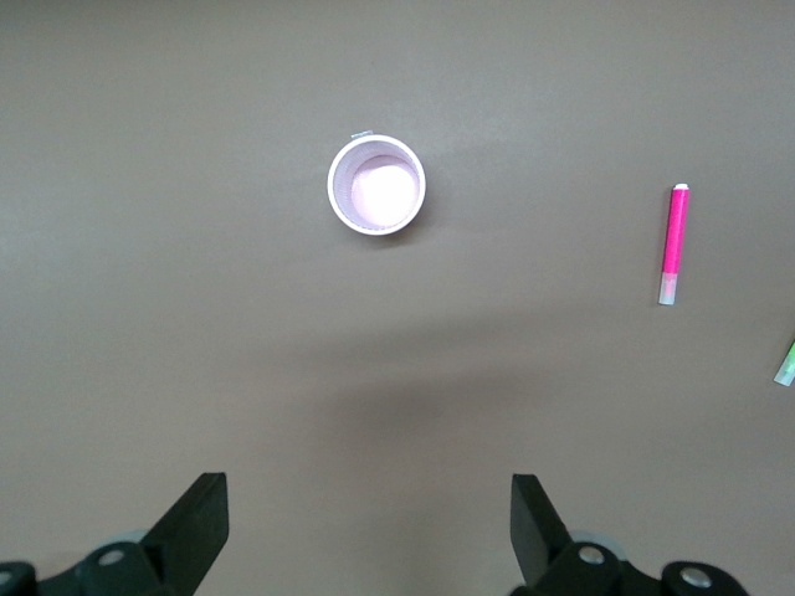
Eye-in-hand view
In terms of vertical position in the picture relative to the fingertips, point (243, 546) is further down.
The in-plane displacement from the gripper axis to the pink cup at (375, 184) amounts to 1.7cm left and 15.6cm up.
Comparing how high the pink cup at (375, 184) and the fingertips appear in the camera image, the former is higher.
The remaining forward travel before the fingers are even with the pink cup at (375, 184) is 35.3cm.
